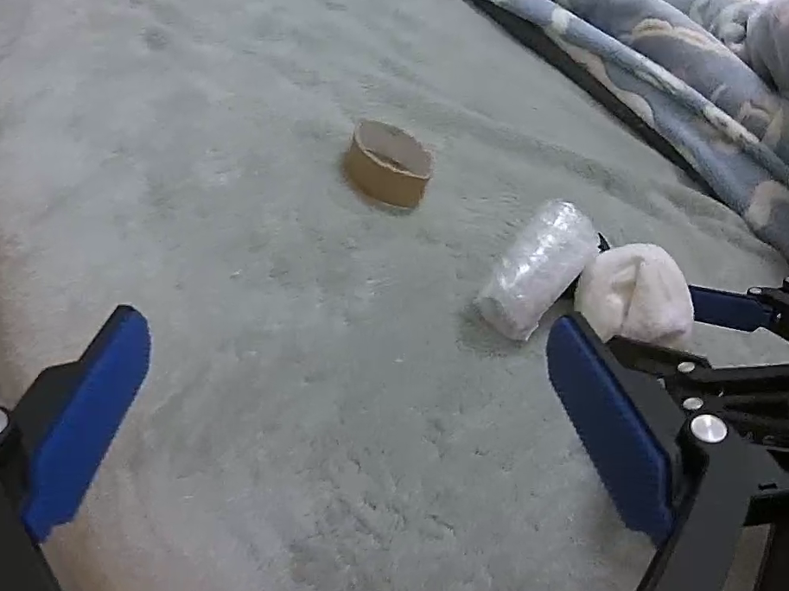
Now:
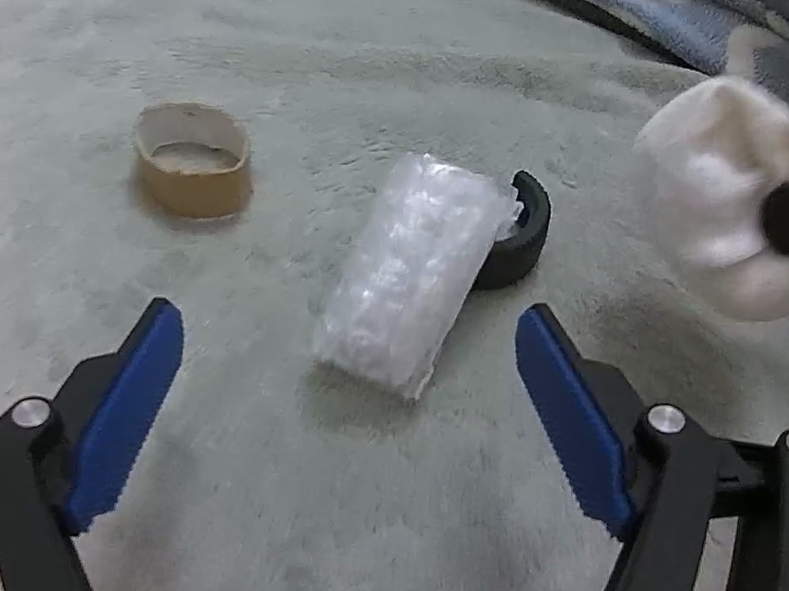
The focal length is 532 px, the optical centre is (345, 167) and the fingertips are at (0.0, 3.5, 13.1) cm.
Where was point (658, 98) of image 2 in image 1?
[692, 217]
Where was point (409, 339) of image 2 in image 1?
[532, 300]
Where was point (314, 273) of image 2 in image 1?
[461, 257]
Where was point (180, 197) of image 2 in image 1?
[377, 185]
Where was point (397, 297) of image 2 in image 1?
[542, 276]
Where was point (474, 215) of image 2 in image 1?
[587, 247]
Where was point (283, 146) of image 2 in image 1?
[442, 175]
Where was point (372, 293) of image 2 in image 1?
[529, 269]
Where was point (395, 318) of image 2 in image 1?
[537, 287]
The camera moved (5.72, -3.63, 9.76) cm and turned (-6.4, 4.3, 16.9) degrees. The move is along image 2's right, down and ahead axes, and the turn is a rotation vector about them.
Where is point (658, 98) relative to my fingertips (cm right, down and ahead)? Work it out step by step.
Same point in image 1: (692, 217)
Lens distortion: large, but it mostly cancels out here
Corrected for the turn = (692, 217) rotated by (6.4, -4.3, -16.9) degrees = (631, 64)
Disparity in y = 64 - 98 = -34 px
Pixels from centre = 64 - 167 = -103 px
Depth = (focal length · move down - pixels from centre · move ahead) / disparity = (532 · (-3.63) - (-103) · 9.76) / (-34) = (-1931.16 - (-1005.28)) / (-34) = -925.88 / (-34) = 27.2 cm
Right of the camera ≈ 18.4 cm
Down from the camera ≈ -4.1 cm
From the fingertips = (right, down, depth) - fingertips = (18.4, -4.1, 27.2) - (0.0, 3.5, 13.1) = (18.4, -7.6, 14.1) cm
Is that point where the fingertips would close? no
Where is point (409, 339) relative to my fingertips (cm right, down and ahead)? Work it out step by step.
Same point in image 1: (532, 300)
Lens distortion: small
Corrected for the turn = (532, 300) rotated by (6.4, -4.3, -16.9) degrees = (507, 185)
Disparity in y = 185 - 339 = -154 px
Pixels from centre = 185 - 167 = 18 px
Depth = (focal length · move down - pixels from centre · move ahead) / disparity = (532 · (-3.63) - 18 · 9.76) / (-154) = (-1931.16 - 175.68) / (-154) = -2106.84 / (-154) = 13.7 cm
Right of the camera ≈ 1.7 cm
Down from the camera ≈ 4.6 cm
From the fingertips = (right, down, depth) - fingertips = (1.7, 4.6, 13.7) - (0.0, 3.5, 13.1) = (1.7, 1.1, 0.6) cm
Is that point where the fingertips would close? maybe
